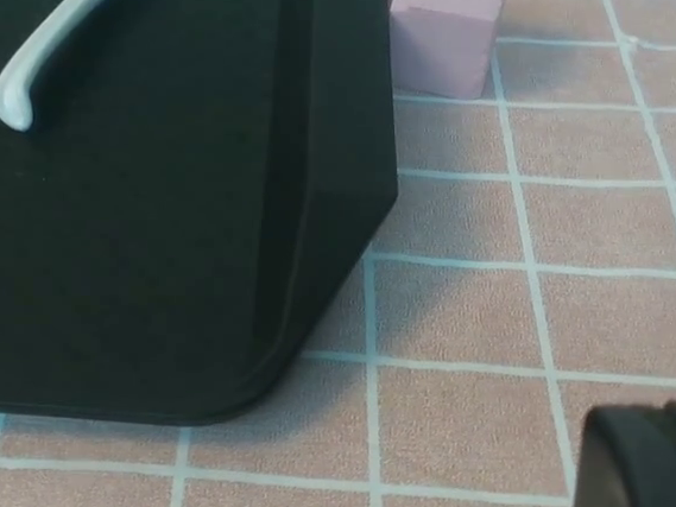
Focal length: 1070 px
The spot at <640, 12> or the spot at <353, 411>: which one is farther away from the camera?
The spot at <640, 12> is the farther one.
Give the 3D distance separating the spot at <335, 70> and the spot at <640, 12>.
Estimated: 0.168 m.
need distance the spot at <353, 411> to the spot at <346, 353>
roughly 0.021 m
